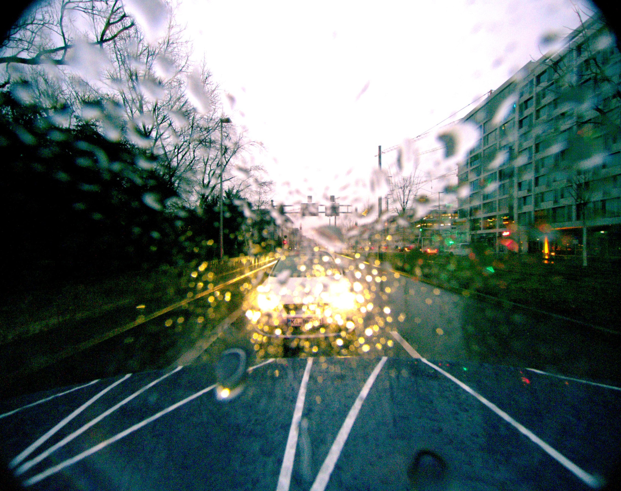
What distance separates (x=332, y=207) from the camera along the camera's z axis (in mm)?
29028

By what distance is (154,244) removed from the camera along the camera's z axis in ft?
26.8

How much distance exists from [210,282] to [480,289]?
10.4 m

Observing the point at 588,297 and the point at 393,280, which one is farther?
the point at 393,280

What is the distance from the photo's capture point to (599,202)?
94.2 ft

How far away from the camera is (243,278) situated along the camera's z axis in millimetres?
11288

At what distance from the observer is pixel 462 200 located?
5804 cm

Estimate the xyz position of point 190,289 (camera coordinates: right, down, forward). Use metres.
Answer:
(-4.58, 1.55, 8.22)

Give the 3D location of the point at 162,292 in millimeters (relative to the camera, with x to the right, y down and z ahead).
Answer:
(-4602, 1363, 6717)

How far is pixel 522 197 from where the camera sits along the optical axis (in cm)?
3923

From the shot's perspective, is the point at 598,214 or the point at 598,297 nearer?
the point at 598,297

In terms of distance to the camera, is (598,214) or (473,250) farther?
(598,214)

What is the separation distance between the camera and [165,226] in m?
8.60

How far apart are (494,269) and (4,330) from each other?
17201 mm

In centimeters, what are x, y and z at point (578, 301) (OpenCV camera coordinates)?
(691, 137, 565)

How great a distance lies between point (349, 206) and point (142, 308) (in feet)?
84.1

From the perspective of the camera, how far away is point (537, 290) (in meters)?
7.02

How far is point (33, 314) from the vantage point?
3.60 meters

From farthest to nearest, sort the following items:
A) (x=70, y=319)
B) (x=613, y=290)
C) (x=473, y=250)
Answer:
(x=473, y=250) > (x=613, y=290) > (x=70, y=319)

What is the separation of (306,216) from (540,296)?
24.6 meters

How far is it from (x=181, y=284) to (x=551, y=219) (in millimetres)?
50555

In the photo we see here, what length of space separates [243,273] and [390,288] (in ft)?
26.9

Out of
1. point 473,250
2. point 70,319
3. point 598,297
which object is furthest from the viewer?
point 473,250
